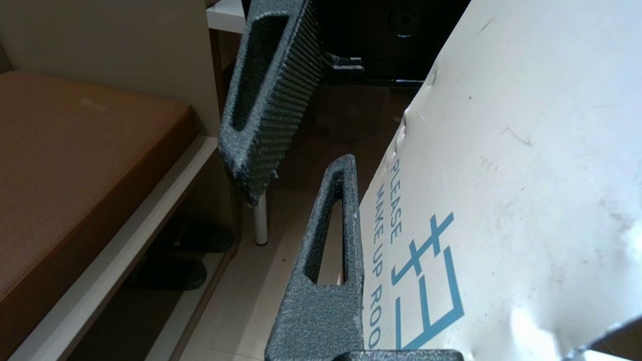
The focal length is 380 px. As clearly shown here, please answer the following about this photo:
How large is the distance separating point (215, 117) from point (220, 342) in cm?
56.9

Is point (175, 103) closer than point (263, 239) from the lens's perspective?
Yes

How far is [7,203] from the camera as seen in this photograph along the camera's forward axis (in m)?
0.601

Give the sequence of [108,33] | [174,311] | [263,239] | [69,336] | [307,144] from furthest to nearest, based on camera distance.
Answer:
1. [307,144]
2. [263,239]
3. [174,311]
4. [108,33]
5. [69,336]

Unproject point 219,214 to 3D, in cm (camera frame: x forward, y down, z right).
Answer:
(111.1, 9.7, -28.8)

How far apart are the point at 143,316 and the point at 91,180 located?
0.441m

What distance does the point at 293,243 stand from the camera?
1.244m

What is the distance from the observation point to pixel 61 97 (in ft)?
2.732

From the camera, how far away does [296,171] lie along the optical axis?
59.00 inches

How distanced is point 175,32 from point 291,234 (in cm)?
71.1

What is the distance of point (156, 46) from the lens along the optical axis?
806 millimetres

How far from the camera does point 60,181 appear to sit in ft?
2.119

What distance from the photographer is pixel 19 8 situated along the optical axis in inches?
32.26

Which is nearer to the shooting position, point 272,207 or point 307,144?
point 272,207

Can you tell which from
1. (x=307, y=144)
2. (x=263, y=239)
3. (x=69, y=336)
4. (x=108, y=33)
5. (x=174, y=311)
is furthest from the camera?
(x=307, y=144)

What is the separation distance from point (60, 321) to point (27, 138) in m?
0.358

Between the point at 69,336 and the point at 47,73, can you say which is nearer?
the point at 69,336

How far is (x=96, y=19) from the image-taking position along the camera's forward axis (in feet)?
2.612

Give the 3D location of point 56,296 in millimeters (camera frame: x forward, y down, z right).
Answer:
(575, 171, -387)

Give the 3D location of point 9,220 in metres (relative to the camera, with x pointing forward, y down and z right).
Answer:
(0.577, 0.058, -0.453)

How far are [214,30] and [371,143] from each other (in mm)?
1004

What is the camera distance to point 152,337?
0.910m

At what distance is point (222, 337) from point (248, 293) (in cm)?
14.3
